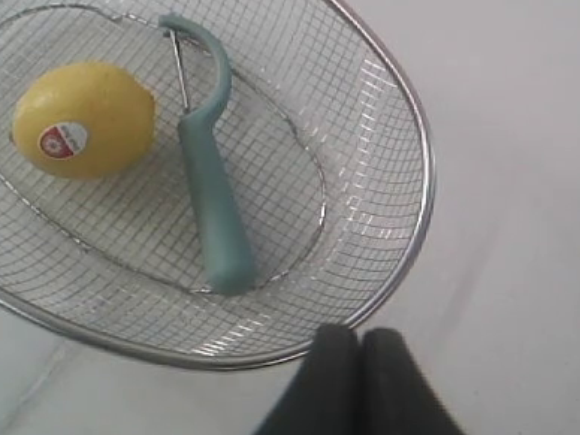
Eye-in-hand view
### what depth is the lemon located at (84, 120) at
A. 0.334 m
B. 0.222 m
A

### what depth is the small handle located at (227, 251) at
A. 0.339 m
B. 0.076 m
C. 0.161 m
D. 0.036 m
A

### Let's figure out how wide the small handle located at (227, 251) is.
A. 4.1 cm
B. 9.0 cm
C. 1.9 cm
C

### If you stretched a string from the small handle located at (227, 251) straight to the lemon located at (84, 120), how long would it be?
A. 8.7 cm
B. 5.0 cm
A

